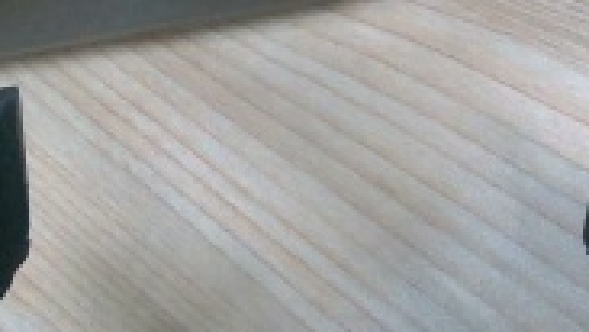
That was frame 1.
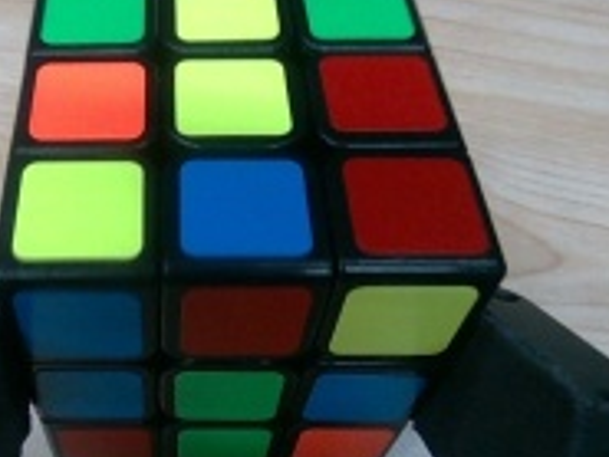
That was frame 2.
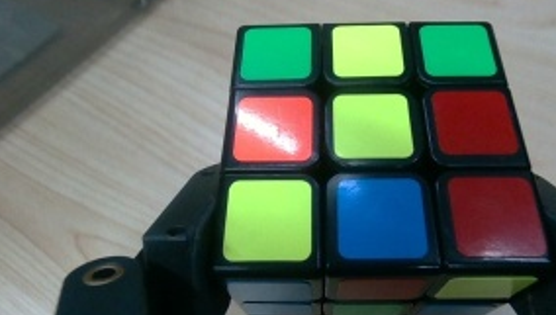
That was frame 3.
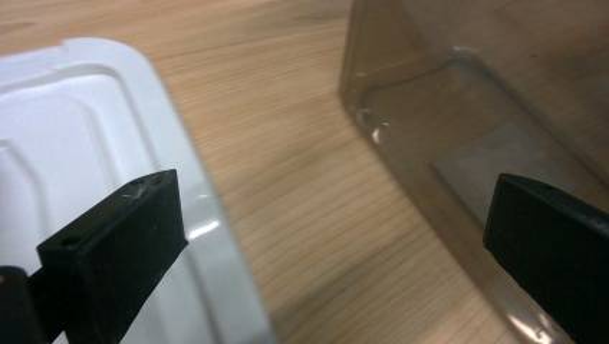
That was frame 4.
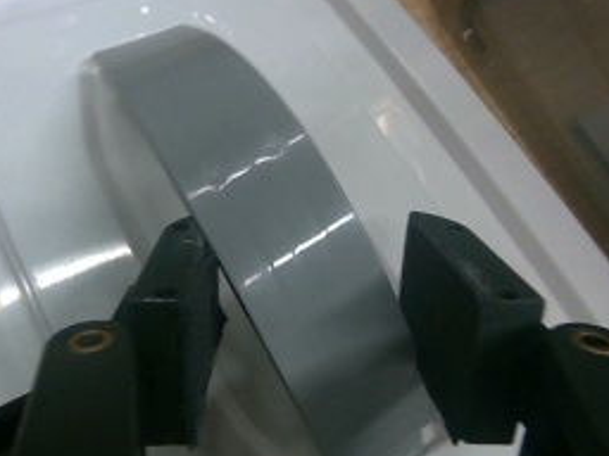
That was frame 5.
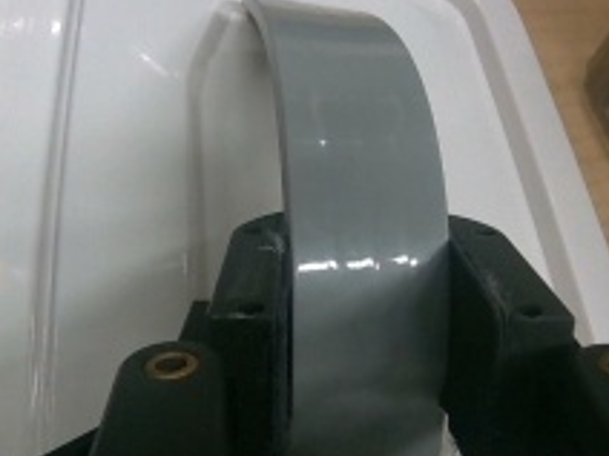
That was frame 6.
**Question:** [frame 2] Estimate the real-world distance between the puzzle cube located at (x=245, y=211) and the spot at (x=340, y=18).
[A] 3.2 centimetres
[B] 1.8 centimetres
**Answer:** [A]

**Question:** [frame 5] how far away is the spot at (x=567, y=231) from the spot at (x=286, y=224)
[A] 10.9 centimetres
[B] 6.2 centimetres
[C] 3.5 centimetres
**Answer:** [A]

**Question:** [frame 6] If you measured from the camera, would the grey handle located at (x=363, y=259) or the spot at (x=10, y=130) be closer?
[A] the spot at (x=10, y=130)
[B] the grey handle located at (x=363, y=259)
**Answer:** [B]

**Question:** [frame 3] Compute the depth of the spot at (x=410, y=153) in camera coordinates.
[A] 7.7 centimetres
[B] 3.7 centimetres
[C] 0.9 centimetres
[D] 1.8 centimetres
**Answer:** [A]

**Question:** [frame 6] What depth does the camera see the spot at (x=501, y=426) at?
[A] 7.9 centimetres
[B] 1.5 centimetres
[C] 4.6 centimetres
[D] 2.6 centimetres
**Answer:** [A]

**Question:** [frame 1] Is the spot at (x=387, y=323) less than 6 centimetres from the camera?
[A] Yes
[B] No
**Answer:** [B]

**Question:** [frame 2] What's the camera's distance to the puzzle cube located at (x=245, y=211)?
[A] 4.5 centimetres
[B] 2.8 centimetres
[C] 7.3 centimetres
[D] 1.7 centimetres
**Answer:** [C]

